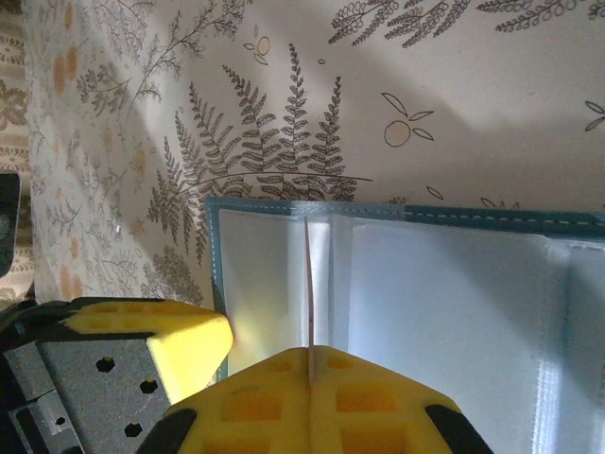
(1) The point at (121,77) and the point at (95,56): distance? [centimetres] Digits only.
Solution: 5.6
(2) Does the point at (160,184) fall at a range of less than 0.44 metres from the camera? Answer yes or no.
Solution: yes
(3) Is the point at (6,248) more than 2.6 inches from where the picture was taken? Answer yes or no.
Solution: yes
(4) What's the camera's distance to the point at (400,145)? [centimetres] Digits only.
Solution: 11.0
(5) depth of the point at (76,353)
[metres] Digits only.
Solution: 0.126
